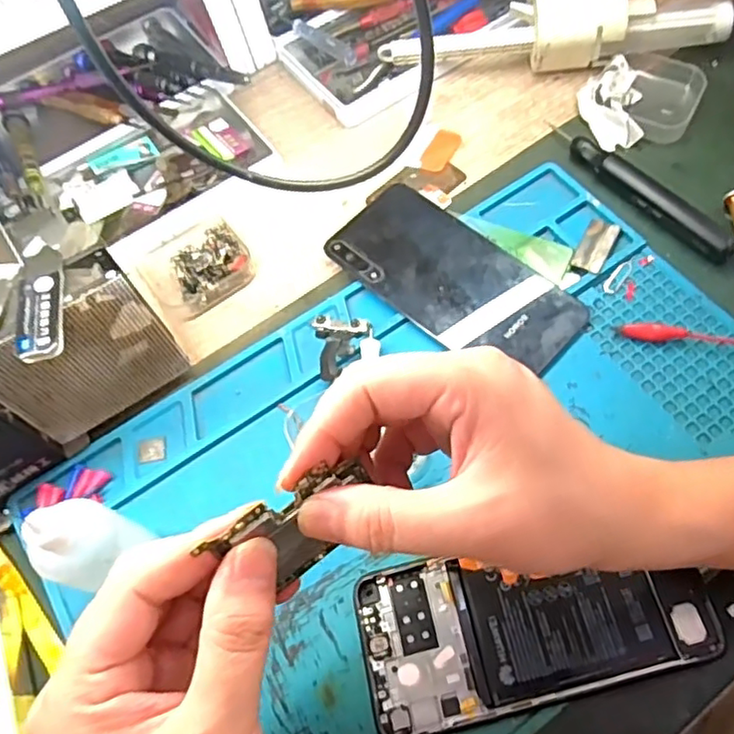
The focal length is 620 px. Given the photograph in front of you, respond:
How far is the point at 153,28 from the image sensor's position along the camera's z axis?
20.90 inches

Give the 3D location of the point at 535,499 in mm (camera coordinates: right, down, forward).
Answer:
(55, 43, 192)

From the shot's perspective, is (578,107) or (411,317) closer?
(411,317)

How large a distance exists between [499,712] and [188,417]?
223 mm

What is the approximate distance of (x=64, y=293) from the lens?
0.988 ft

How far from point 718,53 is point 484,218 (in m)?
0.217

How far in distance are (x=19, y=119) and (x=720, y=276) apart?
496mm

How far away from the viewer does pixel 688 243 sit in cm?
35.8

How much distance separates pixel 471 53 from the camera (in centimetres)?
45.2

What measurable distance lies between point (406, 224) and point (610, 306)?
13.5 cm

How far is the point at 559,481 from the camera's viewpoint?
0.635 feet

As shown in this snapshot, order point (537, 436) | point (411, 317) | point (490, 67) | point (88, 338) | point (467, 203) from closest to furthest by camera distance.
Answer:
point (537, 436) < point (88, 338) < point (411, 317) < point (467, 203) < point (490, 67)

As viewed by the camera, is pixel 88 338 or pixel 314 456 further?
pixel 88 338

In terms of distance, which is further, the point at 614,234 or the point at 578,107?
the point at 578,107

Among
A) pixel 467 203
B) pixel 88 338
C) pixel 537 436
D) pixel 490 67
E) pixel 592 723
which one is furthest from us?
pixel 490 67

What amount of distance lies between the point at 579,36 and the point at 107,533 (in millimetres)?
411

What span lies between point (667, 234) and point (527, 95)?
0.157 metres

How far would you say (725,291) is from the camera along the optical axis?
34.3 cm

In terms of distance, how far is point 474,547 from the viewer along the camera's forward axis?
0.193 metres

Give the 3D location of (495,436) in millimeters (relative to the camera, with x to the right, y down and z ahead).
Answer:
(42, 23, 198)

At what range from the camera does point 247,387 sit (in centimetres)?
36.6

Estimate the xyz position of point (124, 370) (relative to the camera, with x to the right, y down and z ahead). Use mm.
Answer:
(-125, 3, 344)

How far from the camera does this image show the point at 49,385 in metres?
0.322
